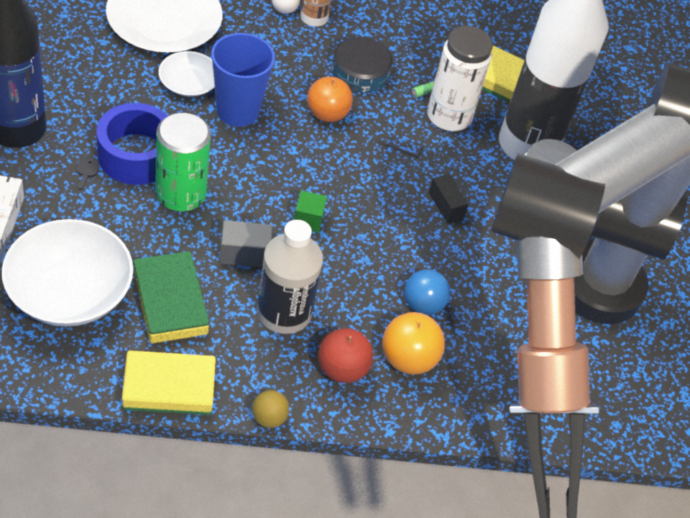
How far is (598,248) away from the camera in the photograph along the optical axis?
155.0cm

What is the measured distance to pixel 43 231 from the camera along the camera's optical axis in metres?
1.522

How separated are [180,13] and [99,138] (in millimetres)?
311

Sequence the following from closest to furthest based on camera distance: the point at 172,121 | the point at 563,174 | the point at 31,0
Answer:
the point at 563,174 < the point at 172,121 < the point at 31,0

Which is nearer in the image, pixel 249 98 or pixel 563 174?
pixel 563 174

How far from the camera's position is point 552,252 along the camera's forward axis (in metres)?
1.249

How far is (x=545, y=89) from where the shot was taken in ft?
5.376

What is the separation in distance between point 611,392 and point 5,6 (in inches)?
34.05

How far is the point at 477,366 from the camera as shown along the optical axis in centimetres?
153.8

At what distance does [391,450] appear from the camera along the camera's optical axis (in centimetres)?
145.8

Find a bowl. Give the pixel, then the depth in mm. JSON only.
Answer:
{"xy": [67, 272], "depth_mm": 1535}

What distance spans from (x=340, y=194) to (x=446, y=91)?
0.207m

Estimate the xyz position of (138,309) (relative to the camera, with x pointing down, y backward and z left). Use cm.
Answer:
(6.2, -152.1, 25.1)

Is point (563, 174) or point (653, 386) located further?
point (653, 386)

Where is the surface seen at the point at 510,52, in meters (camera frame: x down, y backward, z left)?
(-0.311, -1.887, -0.250)

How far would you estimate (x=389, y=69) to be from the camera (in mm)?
1783

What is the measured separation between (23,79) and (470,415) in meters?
0.687

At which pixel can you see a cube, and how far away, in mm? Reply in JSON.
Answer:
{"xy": [310, 209], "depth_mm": 1606}

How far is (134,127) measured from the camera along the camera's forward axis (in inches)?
66.05
